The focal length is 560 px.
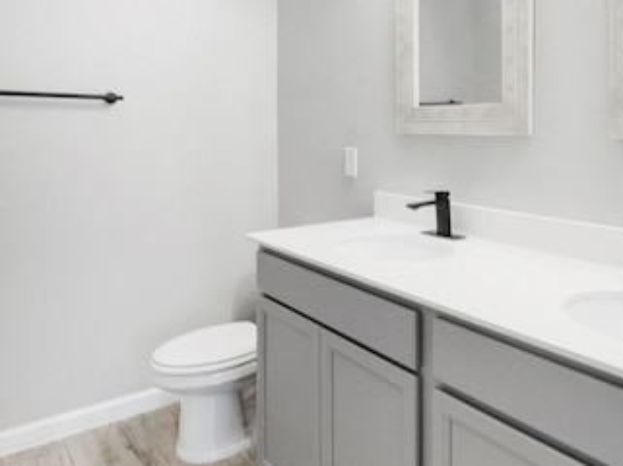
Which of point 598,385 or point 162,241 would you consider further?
point 162,241

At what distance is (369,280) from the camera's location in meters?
1.34

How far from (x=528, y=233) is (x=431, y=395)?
2.08ft

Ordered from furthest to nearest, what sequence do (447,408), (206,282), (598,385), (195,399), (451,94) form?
1. (206,282)
2. (195,399)
3. (451,94)
4. (447,408)
5. (598,385)

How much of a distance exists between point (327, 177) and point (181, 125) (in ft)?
2.31

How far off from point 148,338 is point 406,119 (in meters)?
1.55

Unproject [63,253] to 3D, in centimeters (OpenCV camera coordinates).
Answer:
(-98, 7, 249)

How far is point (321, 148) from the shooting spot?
8.38 feet

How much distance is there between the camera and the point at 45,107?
2379 millimetres

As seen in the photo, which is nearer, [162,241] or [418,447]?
[418,447]

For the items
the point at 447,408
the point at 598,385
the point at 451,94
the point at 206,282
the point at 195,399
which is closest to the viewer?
the point at 598,385

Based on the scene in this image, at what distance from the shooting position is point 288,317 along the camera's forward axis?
69.1 inches

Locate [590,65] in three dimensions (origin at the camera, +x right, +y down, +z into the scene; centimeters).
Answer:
(75, -45, 137)

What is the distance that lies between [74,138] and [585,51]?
6.54 ft

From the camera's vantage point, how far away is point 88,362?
2.59 metres

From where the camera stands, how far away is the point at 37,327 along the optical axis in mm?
2482

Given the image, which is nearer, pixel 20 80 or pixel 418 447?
pixel 418 447

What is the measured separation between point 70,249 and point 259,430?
3.68 ft

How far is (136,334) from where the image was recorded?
268 centimetres

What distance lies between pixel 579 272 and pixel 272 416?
1.09m

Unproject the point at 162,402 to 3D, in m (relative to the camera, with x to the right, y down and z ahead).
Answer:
(-0.65, 0.77, 2.77)

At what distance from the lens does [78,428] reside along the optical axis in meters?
2.59

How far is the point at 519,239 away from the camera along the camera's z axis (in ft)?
5.29
